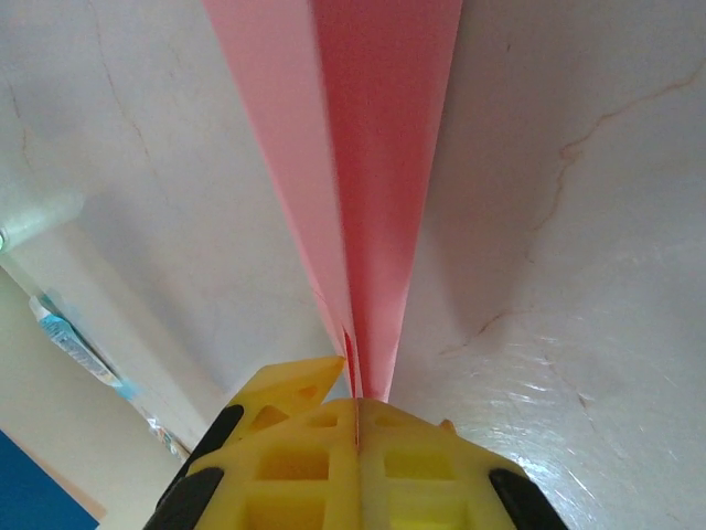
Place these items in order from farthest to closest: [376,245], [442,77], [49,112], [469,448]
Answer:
1. [49,112]
2. [376,245]
3. [442,77]
4. [469,448]

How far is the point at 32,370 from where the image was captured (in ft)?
2.04

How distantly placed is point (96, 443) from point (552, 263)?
74.1 centimetres

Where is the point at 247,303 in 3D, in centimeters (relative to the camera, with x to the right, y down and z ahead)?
(-5.0, 1.9, 21.2)

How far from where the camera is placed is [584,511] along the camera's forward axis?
6.06 inches

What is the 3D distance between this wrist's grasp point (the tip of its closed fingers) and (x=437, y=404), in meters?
0.08

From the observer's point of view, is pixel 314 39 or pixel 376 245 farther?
pixel 376 245

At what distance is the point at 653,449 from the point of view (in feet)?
0.39

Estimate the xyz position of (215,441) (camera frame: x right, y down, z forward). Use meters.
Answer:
(-0.038, 0.049, 0.120)

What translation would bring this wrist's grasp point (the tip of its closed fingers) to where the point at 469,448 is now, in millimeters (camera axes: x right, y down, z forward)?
(18, -4, -24)

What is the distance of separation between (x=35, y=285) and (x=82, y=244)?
289 mm

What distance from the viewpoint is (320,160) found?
0.407ft

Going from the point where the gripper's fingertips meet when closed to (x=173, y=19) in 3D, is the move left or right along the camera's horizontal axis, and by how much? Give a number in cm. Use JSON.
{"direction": "left", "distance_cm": 5.4}

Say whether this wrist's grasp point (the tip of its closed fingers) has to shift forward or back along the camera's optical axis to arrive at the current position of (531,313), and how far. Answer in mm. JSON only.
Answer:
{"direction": "forward", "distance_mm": 22}

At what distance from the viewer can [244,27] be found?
0.374ft

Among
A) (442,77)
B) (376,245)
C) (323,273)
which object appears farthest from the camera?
(323,273)

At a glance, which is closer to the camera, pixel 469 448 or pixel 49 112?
pixel 469 448

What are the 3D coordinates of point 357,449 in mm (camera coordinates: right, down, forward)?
(1, 30, 69)

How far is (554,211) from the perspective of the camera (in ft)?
0.31

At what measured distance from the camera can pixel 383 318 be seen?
138 mm

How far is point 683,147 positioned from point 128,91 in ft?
0.57

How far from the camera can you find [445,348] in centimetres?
14.5

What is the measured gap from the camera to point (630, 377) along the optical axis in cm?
10.9

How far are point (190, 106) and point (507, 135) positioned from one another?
0.11 metres

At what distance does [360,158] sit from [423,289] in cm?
4.6

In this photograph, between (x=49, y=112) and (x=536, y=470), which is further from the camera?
(x=49, y=112)
